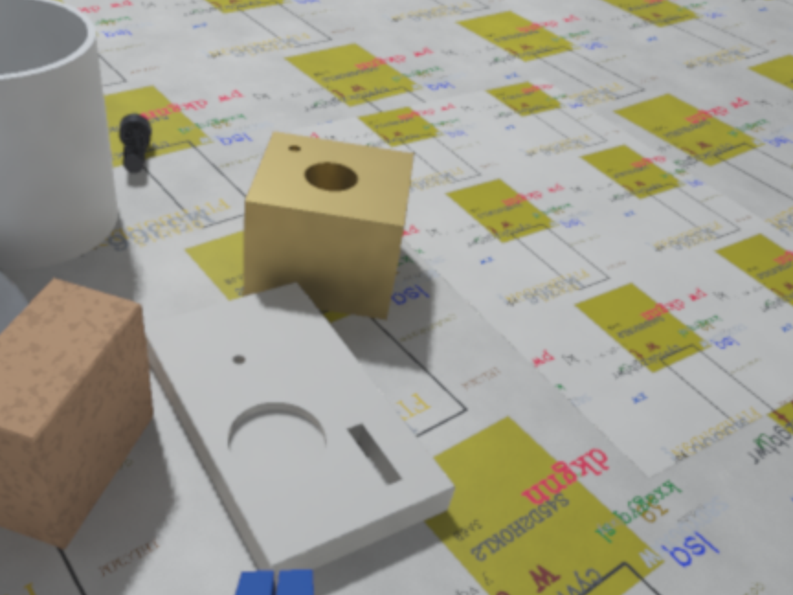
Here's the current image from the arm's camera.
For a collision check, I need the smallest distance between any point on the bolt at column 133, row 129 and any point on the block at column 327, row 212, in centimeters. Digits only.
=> 7.7
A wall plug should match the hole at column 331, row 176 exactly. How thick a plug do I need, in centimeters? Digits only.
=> 2.5
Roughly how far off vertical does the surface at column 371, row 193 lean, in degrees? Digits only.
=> 90
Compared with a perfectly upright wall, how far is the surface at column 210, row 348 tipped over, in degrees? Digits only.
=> 90
